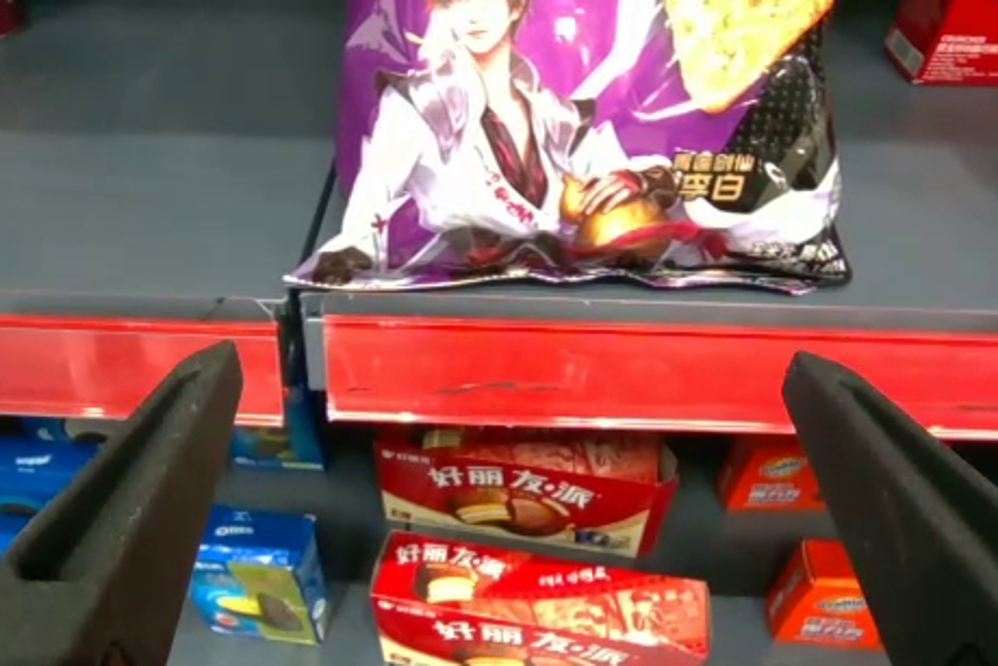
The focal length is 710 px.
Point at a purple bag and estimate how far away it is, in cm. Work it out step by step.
Position in the image: (584, 139)
Edges: (339, 146), (834, 146)
Size in the image = 834 - 339 = 495 px
Real size ~ 15.5 cm
Depth = focal length * real size / size in the image = 710 * 15.5 / 495 = 22.2 cm
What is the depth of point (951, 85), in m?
0.35
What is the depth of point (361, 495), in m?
0.65
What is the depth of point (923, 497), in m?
0.09
